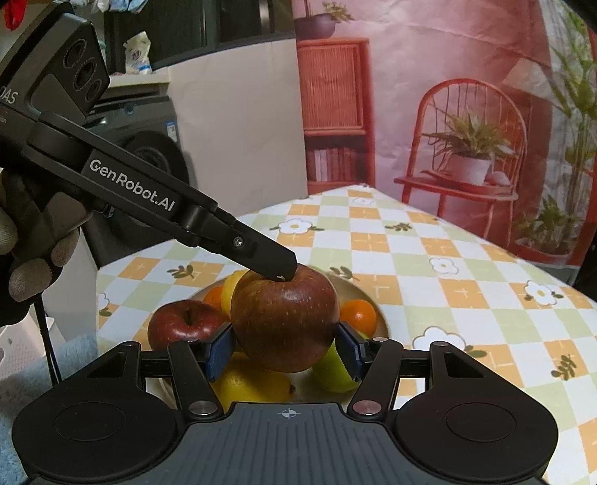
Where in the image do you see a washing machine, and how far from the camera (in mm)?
[149, 149], 963 mm

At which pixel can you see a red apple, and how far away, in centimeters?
(183, 325), 18.8 centimeters

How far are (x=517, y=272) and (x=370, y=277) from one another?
0.234 metres

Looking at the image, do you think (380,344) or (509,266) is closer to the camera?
(380,344)

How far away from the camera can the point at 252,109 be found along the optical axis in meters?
1.046

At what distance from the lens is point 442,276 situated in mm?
310

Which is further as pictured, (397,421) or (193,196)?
(193,196)

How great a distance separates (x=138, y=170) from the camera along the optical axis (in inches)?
3.11

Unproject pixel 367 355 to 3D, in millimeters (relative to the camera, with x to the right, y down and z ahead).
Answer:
(31, 36, 97)

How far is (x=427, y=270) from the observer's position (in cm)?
32.4

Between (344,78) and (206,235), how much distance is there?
77.4 centimetres

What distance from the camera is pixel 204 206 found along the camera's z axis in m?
0.093

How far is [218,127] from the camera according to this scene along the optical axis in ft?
3.666

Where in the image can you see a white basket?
(19, 351)

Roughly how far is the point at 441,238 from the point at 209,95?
1120mm

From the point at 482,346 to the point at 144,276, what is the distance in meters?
0.422

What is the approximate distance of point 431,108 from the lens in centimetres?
63.7

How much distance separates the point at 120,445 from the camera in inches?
1.51

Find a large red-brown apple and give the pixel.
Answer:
(284, 317)

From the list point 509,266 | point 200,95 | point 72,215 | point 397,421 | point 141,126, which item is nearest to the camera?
point 397,421

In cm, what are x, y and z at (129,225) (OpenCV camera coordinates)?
(-56.7, -12.9, 89.3)

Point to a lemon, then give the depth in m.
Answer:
[250,384], 0.151 m
